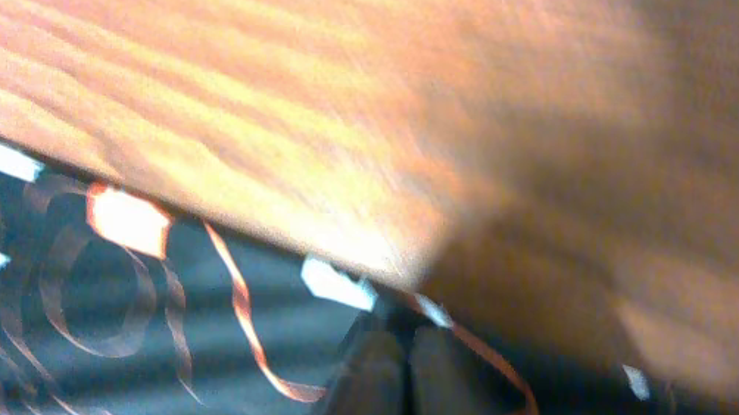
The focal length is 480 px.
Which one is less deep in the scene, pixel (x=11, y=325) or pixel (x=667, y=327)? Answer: pixel (x=667, y=327)
